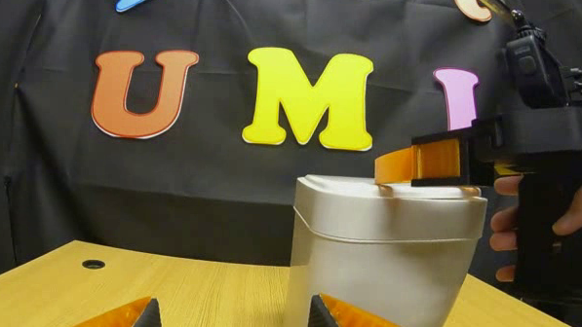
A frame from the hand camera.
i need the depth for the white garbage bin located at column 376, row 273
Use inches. 9.8 inches
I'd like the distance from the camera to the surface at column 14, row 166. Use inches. 23.6 inches
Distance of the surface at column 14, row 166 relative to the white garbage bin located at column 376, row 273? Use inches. 35.4 inches
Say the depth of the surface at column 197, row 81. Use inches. 29.6 inches
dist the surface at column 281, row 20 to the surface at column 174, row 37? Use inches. 11.9 inches
